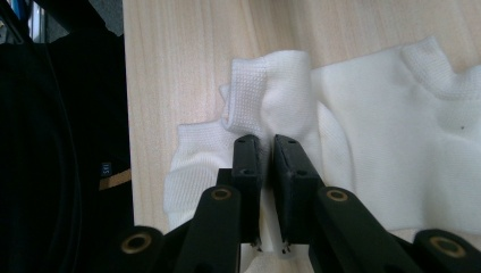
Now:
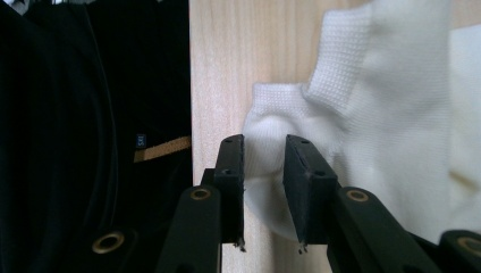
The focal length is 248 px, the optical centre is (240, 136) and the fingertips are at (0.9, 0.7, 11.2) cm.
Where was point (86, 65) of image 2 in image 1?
[47, 102]
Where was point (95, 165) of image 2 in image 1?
[60, 197]
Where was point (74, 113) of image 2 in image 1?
[35, 150]
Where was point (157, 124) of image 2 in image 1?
[119, 152]
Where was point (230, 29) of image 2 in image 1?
[161, 76]
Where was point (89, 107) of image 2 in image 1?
[50, 143]
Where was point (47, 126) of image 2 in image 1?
[7, 165]
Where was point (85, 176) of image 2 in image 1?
[49, 209]
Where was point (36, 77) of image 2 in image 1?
out of view
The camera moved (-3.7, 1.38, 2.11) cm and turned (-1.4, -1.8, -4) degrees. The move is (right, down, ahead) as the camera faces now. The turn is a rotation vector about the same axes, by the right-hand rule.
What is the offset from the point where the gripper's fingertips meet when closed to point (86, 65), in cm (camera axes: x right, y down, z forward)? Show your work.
Match in image 1: (47, 102)
Lens distortion: small
Corrected for the turn = (47, 102) rotated by (1.4, 1.8, 4) degrees = (61, 84)
Parallax in x = 61 - 86 = -25 px
Pixels from centre = 61 - 240 = -179 px
Depth = (focal length × move right - pixels from centre × move ahead) / parallax = (248 × (-3.7) - (-179) × 2.11) / (-25) = (-917.6 - (-377.69)) / (-25) = -539.91 / (-25) = 21.6 cm
Right of the camera = (x - centre x) × depth / focal length = (86 - 240) × 21.6 / 248 = -13.4 cm
Down from the camera = (y - centre y) × depth / focal length = (65 - 136) × 21.6 / 248 = -6.2 cm
From the fingertips = (right, down, depth) - fingertips = (-13.4, -6.2, 21.6) - (0.9, 0.7, 11.2) = (-14.3, -6.9, 10.4) cm
Between the fingers? no
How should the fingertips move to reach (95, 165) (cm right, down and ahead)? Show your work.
Match in image 1: (60, 197)
Lens distortion: small
Corrected for the turn = (60, 197) rotated by (1.4, 1.8, 4) degrees = (69, 177)
Parallax in x = 69 - 95 = -26 px
Pixels from centre = 69 - 240 = -171 px
Depth = (focal length × move right - pixels from centre × move ahead) / parallax = (248 × (-3.7) - (-171) × 2.11) / (-26) = (-917.6 - (-360.81)) / (-26) = -556.79 / (-26) = 21.4 cm
Right of the camera = (x - centre x) × depth / focal length = (95 - 240) × 21.4 / 248 = -12.5 cm
Down from the camera = (y - centre y) × depth / focal length = (165 - 136) × 21.4 / 248 = 2.5 cm
From the fingertips = (right, down, depth) - fingertips = (-12.5, 2.5, 21.4) - (0.9, 0.7, 11.2) = (-13.4, 1.8, 10.2) cm
Between the fingers? no
